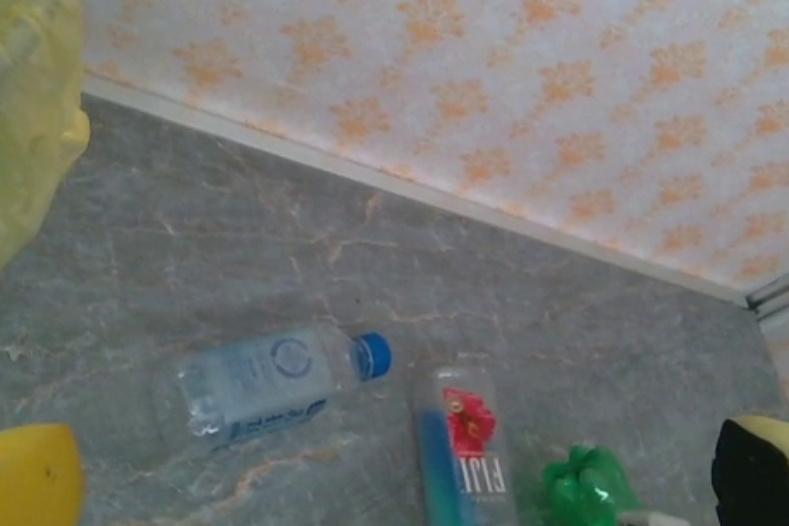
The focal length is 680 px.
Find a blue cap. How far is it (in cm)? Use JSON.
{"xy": [375, 356], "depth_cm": 48.3}
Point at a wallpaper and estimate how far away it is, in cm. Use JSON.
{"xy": [635, 21], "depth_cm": 54.7}
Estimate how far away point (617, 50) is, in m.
0.572
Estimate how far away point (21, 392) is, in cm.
39.6
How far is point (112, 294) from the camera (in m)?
0.455
